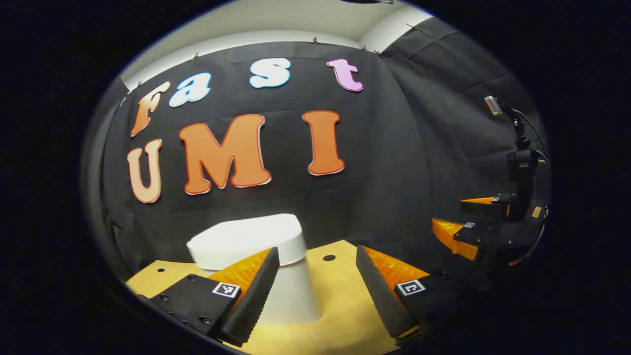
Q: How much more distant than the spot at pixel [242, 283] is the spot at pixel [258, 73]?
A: The extra depth of the spot at pixel [258, 73] over the spot at pixel [242, 283] is 17.8in.
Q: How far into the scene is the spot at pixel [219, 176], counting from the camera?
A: The distance between the camera and the spot at pixel [219, 176] comes out to 20.7in.
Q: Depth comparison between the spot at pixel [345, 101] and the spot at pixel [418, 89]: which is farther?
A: Seen from the camera, of the spot at pixel [345, 101] and the spot at pixel [418, 89] the further one is the spot at pixel [345, 101].
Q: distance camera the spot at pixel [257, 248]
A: The spot at pixel [257, 248] sits 7.4in from the camera.
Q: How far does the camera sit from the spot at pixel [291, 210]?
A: The camera is separated from the spot at pixel [291, 210] by 24.1in.
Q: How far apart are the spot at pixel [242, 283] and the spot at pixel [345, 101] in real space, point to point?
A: The segment joining the spot at pixel [242, 283] and the spot at pixel [345, 101] has a length of 29.4in.
